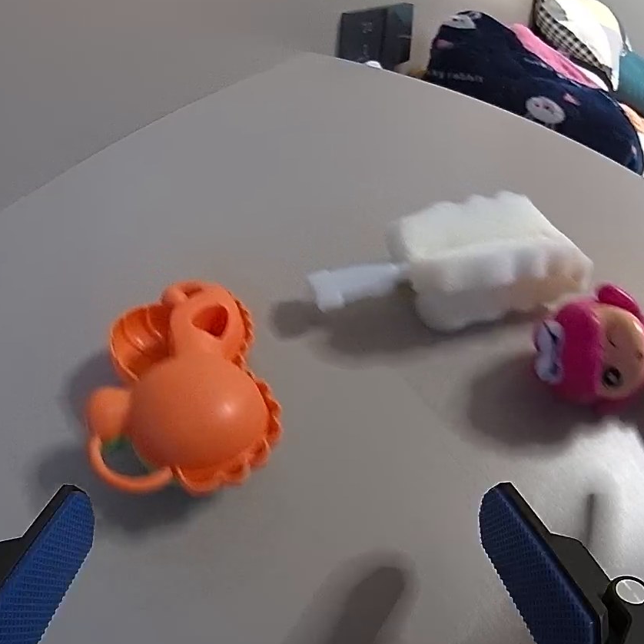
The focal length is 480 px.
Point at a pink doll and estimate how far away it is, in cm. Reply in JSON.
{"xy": [596, 349], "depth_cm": 13.1}
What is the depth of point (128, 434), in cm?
11.9
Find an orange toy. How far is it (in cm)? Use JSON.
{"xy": [200, 418], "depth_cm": 11.9}
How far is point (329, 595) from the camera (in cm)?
11.8
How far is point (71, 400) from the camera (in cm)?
15.2
